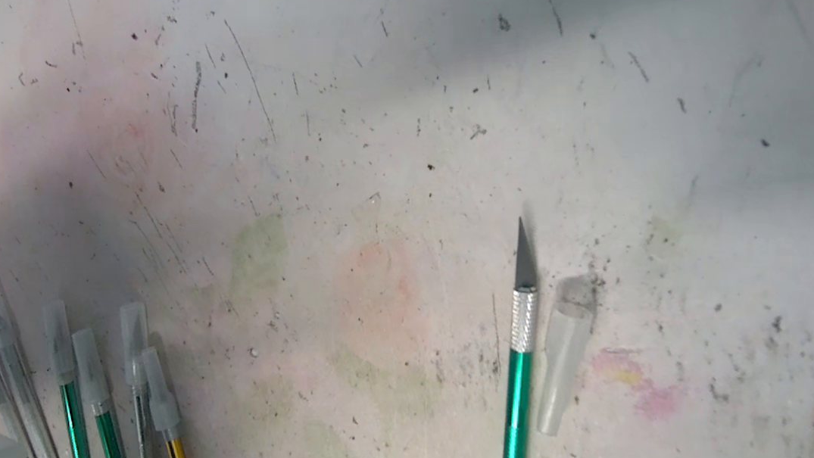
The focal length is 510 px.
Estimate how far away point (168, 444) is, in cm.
28.7
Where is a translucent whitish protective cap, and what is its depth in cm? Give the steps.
Location: (569, 325)
Edges: (549, 435), (574, 301)
Span in the image = √((574 − 549)² + (435 − 301)²) = 136 px
Real span ≈ 4.6 cm
Depth = focal length × real span ÷ span in the image = 510 × 4.6 ÷ 136 = 17.2 cm
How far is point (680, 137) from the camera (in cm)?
14.7
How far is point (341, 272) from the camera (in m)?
0.213
